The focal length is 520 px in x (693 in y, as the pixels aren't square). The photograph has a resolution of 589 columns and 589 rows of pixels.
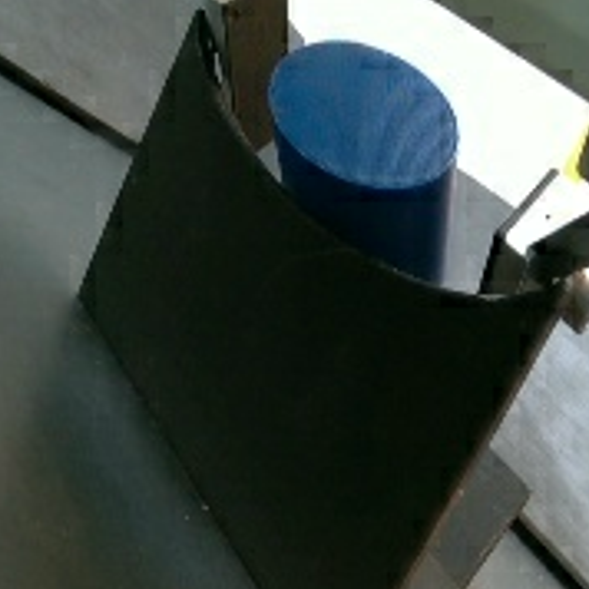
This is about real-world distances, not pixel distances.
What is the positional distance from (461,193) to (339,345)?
386mm

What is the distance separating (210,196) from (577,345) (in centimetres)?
31.7

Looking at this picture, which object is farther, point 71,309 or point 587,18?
point 71,309

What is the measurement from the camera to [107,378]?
14.0 centimetres

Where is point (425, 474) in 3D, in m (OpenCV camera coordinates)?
(0.025, 0.026, 0.096)

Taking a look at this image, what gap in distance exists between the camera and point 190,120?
0.15 metres

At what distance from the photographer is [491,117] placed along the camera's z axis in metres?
0.57

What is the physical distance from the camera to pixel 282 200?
124 millimetres

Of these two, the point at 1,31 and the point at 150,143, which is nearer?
the point at 150,143

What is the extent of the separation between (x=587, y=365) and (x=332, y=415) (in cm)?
30.8

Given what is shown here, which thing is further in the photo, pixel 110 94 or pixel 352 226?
pixel 110 94

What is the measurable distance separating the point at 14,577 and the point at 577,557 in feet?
0.94

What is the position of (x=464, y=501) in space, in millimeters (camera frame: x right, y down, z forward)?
(60, 54, 175)

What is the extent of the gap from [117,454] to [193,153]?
63 mm

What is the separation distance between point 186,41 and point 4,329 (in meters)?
0.08

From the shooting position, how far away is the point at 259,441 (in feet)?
0.39

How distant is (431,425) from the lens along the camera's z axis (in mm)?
97

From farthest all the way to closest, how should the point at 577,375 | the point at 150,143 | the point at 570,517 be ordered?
the point at 577,375, the point at 570,517, the point at 150,143

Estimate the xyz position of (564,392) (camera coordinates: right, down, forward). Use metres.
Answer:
(0.180, 0.049, 0.333)

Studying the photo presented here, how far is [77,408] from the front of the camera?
0.12 m

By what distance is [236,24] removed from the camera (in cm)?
13.7

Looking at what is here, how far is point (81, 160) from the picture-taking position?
0.973 feet

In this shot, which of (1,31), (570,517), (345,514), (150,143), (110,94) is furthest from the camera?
(110,94)
